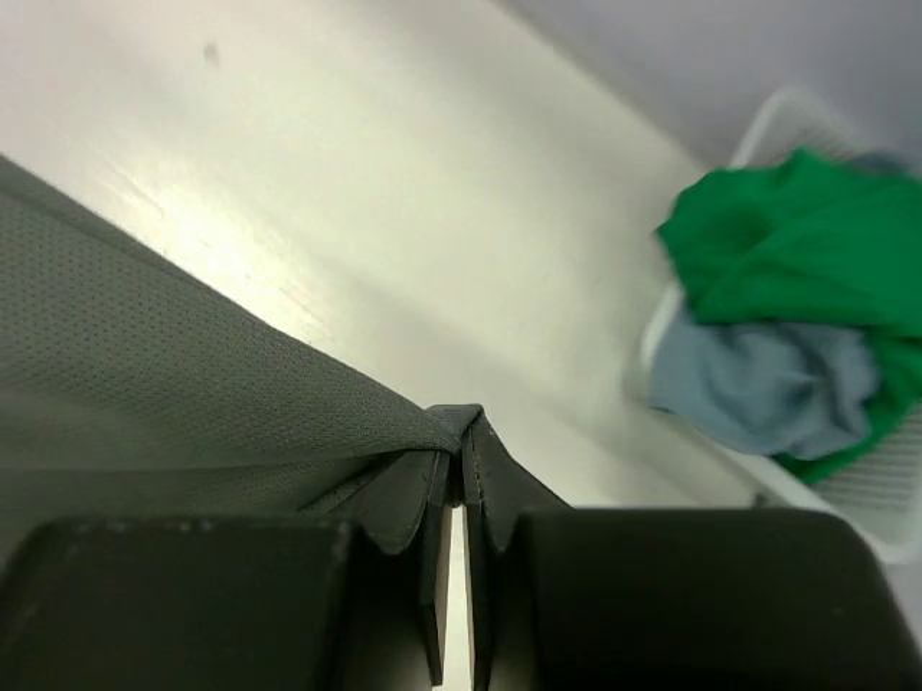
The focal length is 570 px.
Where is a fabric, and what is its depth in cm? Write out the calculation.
Pixel: (767, 387)
Edge pixels: (756, 452), (771, 321)
Apparent span = sqrt((771 - 756)^2 + (452 - 321)^2) = 132 px
Actual span: about 8.3 cm
Distance from the camera = focal length * actual span / apparent span = 570 * 8.3 / 132 = 35.8 cm
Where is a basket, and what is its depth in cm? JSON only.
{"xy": [875, 493], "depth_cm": 45.1}
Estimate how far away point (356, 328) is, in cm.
44.8
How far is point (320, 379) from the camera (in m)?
0.12
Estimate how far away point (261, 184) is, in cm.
46.0
